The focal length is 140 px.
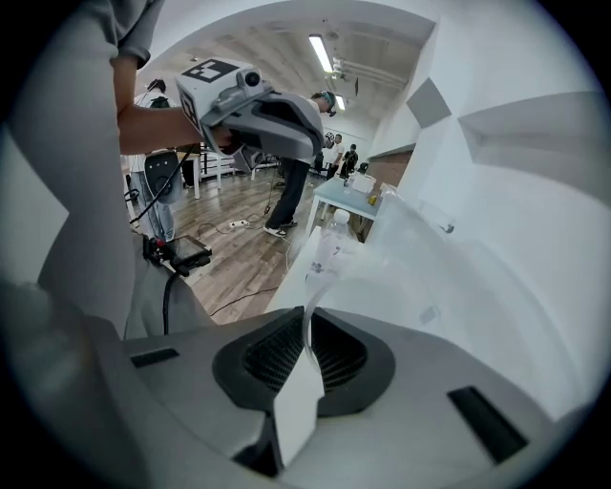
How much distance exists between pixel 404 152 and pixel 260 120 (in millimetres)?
1912

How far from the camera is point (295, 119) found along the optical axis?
0.127 metres

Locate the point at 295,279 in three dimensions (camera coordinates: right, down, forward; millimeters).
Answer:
(-34, 103, 386)

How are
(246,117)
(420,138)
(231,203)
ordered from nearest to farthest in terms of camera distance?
(246,117)
(420,138)
(231,203)

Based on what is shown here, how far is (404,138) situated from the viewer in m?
1.133

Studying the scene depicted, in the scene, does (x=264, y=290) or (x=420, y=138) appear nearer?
(x=420, y=138)

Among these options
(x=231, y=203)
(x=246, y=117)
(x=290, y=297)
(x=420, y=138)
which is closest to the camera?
(x=246, y=117)

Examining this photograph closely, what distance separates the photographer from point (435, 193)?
528 millimetres

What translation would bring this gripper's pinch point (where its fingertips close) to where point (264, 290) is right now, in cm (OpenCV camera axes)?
(-34.5, 35.0, 101.9)

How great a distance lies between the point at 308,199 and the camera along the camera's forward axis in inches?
122.09

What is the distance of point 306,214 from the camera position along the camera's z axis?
96.70 inches

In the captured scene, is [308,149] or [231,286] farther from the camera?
[231,286]

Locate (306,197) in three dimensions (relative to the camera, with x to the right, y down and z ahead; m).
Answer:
(-0.022, -1.008, 3.197)

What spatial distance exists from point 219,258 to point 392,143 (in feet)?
8.038

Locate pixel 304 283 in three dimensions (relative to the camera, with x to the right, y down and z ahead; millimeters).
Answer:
(-10, 112, 383)

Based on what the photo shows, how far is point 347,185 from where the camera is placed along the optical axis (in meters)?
1.649

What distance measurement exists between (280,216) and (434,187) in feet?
5.051

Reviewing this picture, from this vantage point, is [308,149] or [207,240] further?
[207,240]

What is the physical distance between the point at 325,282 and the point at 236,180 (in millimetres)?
3590

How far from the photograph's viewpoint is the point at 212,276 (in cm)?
108.3

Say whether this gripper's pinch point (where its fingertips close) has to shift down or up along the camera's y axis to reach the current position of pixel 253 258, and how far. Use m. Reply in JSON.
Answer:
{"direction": "down", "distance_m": 0.112}

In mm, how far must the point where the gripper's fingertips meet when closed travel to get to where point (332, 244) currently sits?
302

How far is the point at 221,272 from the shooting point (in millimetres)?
1141

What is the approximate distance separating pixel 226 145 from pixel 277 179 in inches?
163.21

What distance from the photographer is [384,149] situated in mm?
1976

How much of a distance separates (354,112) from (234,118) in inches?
217.18

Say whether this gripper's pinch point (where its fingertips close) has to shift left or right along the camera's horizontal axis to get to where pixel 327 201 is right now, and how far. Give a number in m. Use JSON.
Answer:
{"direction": "right", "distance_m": 0.178}
